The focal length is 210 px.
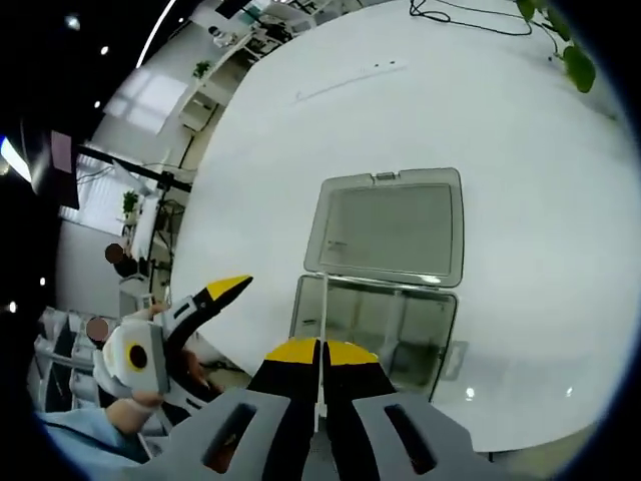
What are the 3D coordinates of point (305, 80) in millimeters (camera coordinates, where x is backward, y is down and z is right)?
(-419, -417, -39)

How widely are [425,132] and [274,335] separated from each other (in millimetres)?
358

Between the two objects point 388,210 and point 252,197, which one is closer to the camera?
point 388,210

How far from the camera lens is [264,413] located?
47 mm

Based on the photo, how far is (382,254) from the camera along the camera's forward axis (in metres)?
0.206

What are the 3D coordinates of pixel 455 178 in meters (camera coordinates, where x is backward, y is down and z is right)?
(-0.172, -0.065, 0.132)

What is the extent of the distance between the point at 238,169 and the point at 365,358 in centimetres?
49.7

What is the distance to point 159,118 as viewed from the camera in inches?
115.09

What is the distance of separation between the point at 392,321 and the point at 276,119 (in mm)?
474

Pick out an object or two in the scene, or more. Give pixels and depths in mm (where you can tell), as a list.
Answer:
- box [441,322]: 179 mm
- divider [324,301]

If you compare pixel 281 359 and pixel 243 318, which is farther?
pixel 243 318

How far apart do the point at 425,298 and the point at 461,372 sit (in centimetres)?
9.4

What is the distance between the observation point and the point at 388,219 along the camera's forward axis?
0.213 m

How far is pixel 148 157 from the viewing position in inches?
119.43

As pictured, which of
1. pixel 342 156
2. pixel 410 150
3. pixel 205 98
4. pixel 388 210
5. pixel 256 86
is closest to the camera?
pixel 388 210

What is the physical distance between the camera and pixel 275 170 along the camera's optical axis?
1.240 feet

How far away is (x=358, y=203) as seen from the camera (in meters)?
0.237

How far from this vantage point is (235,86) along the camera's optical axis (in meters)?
2.690
